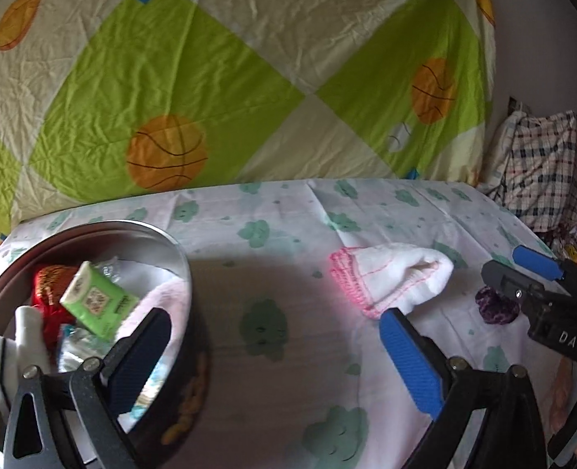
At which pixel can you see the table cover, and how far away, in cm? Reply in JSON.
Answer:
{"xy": [282, 369], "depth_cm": 18.1}

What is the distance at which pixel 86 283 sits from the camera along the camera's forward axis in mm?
165

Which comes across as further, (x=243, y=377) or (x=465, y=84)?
(x=465, y=84)

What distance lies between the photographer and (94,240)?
23.4cm

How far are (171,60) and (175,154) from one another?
0.160 metres

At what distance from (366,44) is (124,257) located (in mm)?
499

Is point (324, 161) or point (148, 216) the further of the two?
point (324, 161)

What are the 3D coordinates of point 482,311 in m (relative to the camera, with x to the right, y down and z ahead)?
(0.217, 0.083, 0.209)

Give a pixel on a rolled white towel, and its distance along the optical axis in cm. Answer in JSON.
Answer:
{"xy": [397, 278], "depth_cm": 21.0}

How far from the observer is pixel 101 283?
171mm

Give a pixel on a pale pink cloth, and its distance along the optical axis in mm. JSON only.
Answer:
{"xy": [170, 299], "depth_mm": 158}

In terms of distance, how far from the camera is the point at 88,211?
37.5 cm

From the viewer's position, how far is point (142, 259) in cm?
25.8

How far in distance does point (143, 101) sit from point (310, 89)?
0.891 ft

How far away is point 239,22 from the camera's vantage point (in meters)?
0.272

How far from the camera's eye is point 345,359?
188 millimetres

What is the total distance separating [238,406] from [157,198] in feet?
1.243

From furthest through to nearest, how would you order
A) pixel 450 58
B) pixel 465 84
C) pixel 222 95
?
pixel 465 84 → pixel 450 58 → pixel 222 95

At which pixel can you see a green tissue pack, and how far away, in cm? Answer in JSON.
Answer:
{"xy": [96, 299], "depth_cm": 16.2}

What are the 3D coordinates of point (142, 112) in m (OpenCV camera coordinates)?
(-0.226, -0.193, 0.314)

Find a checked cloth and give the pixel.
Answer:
(546, 171)

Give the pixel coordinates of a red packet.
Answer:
[50,290]

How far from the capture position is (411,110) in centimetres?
43.8
